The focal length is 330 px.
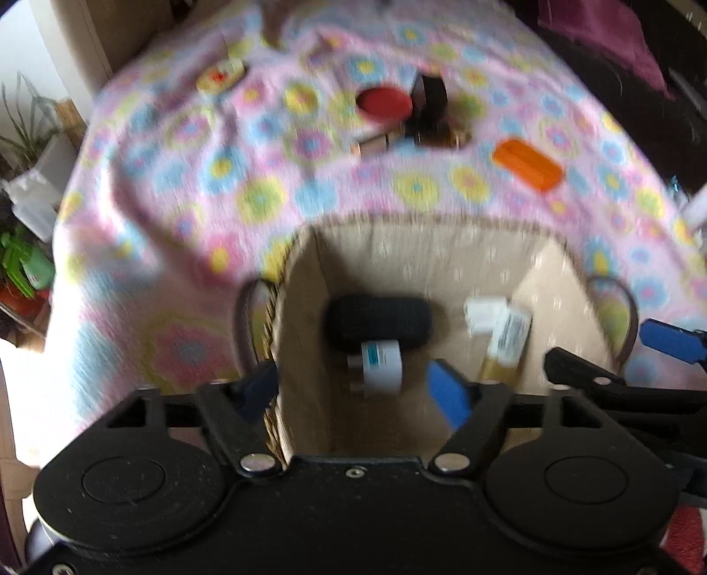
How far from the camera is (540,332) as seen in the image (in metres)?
0.260

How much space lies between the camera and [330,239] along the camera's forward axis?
250 millimetres

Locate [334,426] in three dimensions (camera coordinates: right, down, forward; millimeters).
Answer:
(-17, 108, 244)

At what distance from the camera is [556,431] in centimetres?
6.4

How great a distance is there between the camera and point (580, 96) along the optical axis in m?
0.419

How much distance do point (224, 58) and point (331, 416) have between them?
53.1 cm

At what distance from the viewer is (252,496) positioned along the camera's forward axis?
50mm

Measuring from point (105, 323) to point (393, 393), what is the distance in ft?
0.674

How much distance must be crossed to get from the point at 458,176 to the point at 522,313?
0.166m

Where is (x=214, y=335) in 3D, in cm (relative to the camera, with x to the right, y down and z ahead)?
(-9.9, 3.4, 21.7)

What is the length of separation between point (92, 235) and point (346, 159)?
0.292 metres

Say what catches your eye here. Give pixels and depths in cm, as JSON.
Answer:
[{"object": "woven basket", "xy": [423, 220], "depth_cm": 25.2}, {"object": "orange box", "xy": [527, 163], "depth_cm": 34.6}, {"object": "black case", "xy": [380, 321], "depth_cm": 27.0}, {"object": "white plug adapter", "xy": [380, 364], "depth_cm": 23.5}, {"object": "round tin", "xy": [384, 104], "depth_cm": 38.5}, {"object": "white charger", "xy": [484, 311], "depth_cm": 28.8}]

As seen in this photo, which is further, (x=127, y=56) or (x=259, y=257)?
(x=127, y=56)

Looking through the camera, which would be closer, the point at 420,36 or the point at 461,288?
the point at 461,288

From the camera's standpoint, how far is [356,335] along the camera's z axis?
264 mm

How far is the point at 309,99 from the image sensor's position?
1.246ft

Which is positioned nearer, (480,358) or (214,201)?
(480,358)

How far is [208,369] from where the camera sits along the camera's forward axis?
19.4cm
